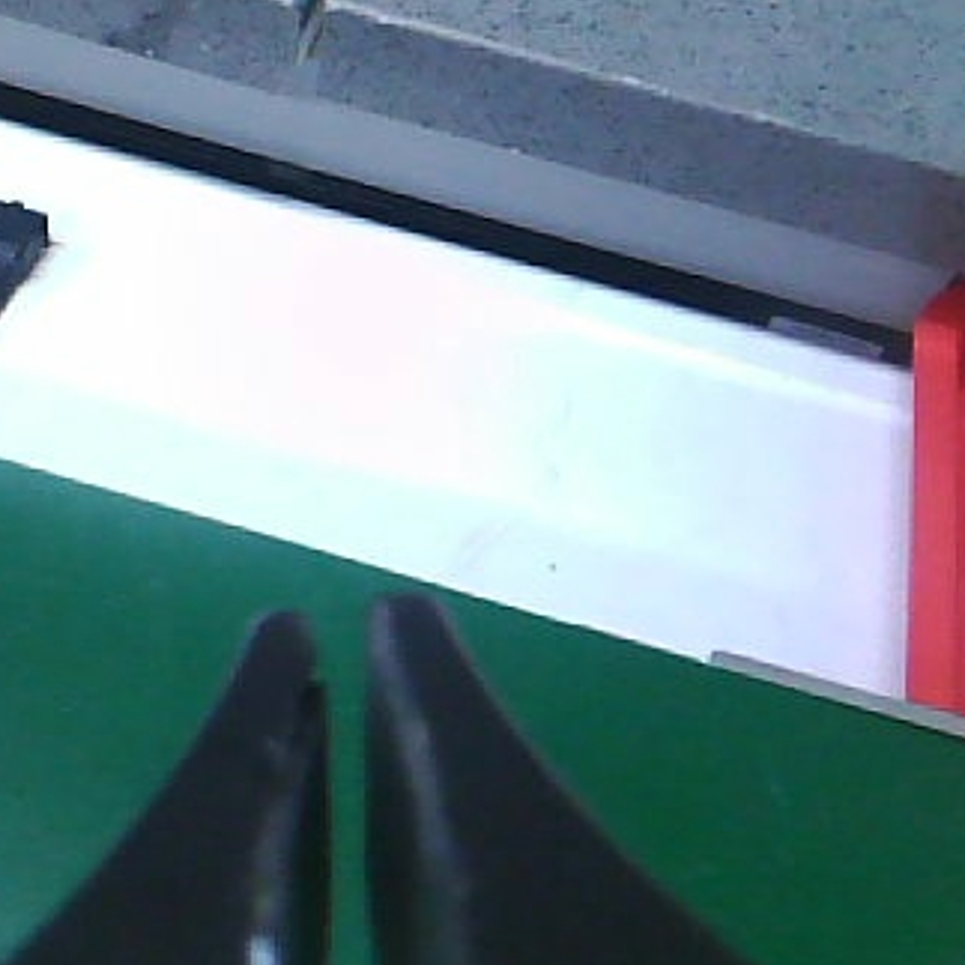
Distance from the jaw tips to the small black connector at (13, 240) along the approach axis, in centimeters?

36.8 centimeters

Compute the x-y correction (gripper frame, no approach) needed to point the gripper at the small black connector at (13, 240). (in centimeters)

left 11.1 centimeters and down 7.6 centimeters

